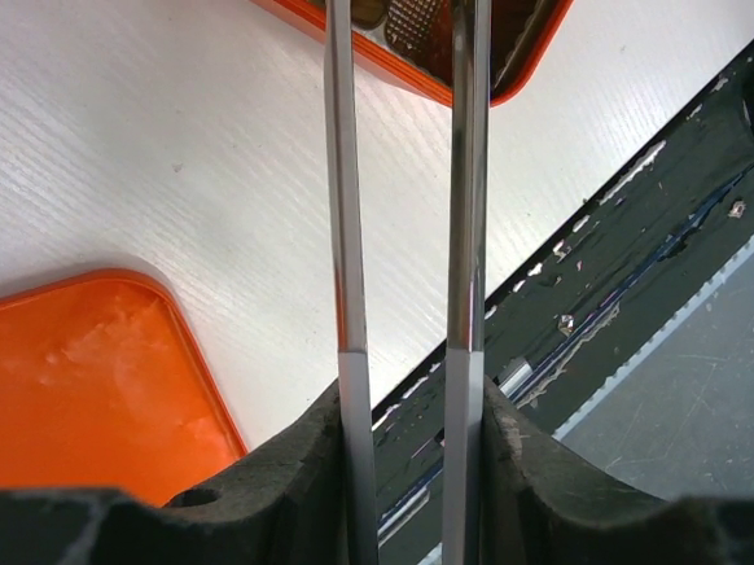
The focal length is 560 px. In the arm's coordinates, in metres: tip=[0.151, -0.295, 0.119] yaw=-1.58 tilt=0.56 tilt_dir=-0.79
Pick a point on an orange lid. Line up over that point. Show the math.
Orange lid: at (47, 389)
Where the gripper would land: (309, 243)
Gap right in the image ≈ -0.110 m
Gap up in the image ≈ -0.042 m
Image right, in the arm's axes = (cos(yaw), sin(yaw)) = (cos(-1.58), sin(-1.58)) = (-0.009, -1.000)
Image up, in the arm's axes = (-sin(yaw), cos(yaw)) = (1.000, -0.009)
Move = gap right * image right + gap up * image up = -0.110 * (-0.009, -1.000) + (-0.042) * (1.000, -0.009) = (-0.041, 0.110) m
Goal = tip + move = (0.151, -0.295) + (-0.041, 0.110) = (0.110, -0.185) m
Length of the move = sqrt((-0.041)^2 + 0.110^2) = 0.117 m
Already lined up (within 0.02 m)? 0.117 >= 0.02, so no
